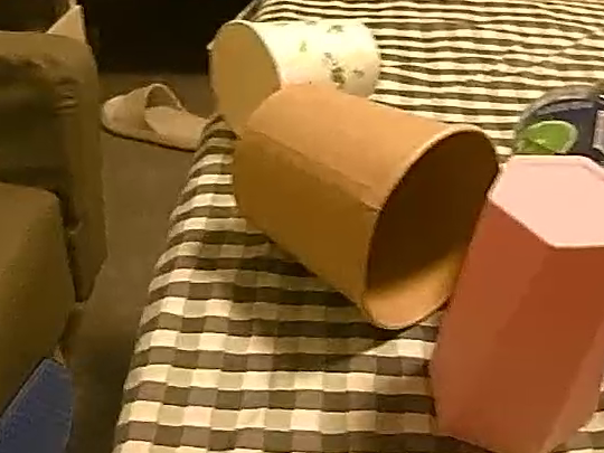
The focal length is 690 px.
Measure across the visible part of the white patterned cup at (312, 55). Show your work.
Real size ≈ 10.0 cm
Edge pixels: (211, 82), (374, 40)
Size in pixels = √((374 − 211)² + (82 − 40)²) = 168 px
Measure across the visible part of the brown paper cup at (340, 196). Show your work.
Real size ≈ 7.3 cm
Edge pixels: (311, 273), (376, 102)
Size in pixels = √((376 − 311)² + (273 − 102)²) = 183 px
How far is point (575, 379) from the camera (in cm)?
20.6
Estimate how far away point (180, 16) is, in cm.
167.7
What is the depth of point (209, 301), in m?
0.288
